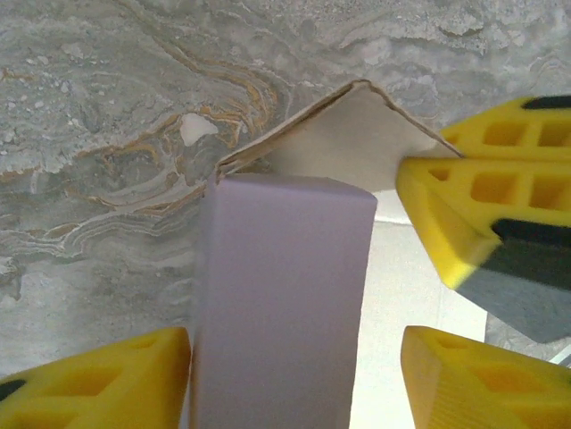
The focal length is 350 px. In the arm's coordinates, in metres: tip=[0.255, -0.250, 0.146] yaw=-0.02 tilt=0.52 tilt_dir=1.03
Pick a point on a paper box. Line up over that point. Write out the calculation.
Paper box: pixel (288, 231)
Spot straight below the gripper: (294, 346)
Gap right in the image ~ -0.005 m
Gap up in the image ~ 0.031 m
Image right, in the arm's axes = (cos(yaw), sin(yaw)) = (cos(-0.02), sin(-0.02)) = (1.000, -0.020)
Image up, in the arm's axes = (-sin(yaw), cos(yaw)) = (0.020, 1.000)
Move = gap right * image right + gap up * image up = -0.005 * (1.000, -0.020) + 0.031 * (0.020, 1.000) = (-0.004, 0.031) m
Target = tip + move = (0.255, -0.250) + (-0.004, 0.031) = (0.251, -0.219) m
Length of the move = sqrt((-0.004)**2 + 0.031**2) = 0.031 m
Already lined up (within 0.02 m)? 0.031 >= 0.02, so no
